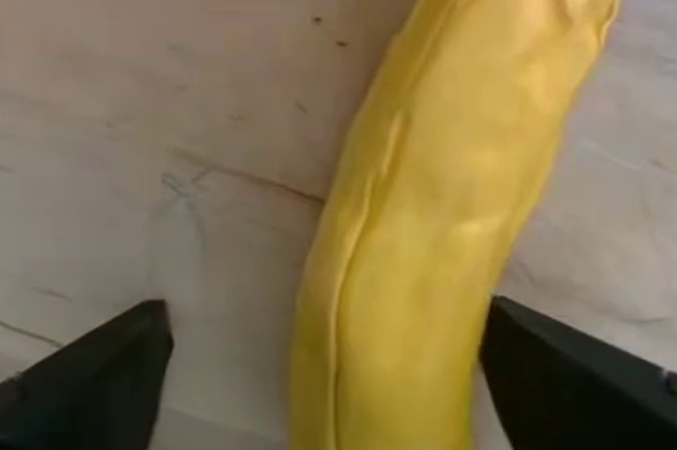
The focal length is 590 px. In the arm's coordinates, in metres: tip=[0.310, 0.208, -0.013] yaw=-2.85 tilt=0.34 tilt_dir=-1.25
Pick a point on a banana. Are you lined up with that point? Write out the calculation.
Banana: pixel (427, 254)
Going straight down, the gripper lands at: (335, 332)
Offset right in the image ~ 0.011 m
Offset up in the image ~ 0.016 m
Image right, in the arm's axes = (cos(yaw), sin(yaw)) = (cos(-2.85), sin(-2.85)) = (-0.958, -0.287)
Image up, in the arm's axes = (-sin(yaw), cos(yaw)) = (0.287, -0.958)
Move = offset right * image right + offset up * image up = 0.011 * (-0.958, -0.287) + 0.016 * (0.287, -0.958) = (-0.006, -0.018) m
Target = tip + move = (0.310, 0.208) + (-0.006, -0.018) = (0.304, 0.190) m
Distance to move = sqrt((-0.006)**2 + (-0.018)**2) = 0.019 m
Lined up (within 0.02 m)? 0.019 < 0.02, so yes
